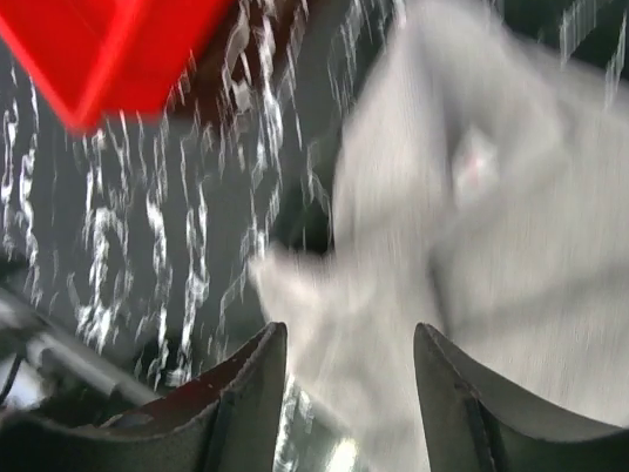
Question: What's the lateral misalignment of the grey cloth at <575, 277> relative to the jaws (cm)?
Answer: right by 13.1 centimeters

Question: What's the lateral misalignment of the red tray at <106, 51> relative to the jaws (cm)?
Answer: left by 16.5 centimeters

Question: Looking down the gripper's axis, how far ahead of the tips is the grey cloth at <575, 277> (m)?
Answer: approx. 0.088 meters

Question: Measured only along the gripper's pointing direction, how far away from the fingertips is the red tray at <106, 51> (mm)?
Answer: approx. 232 millimeters

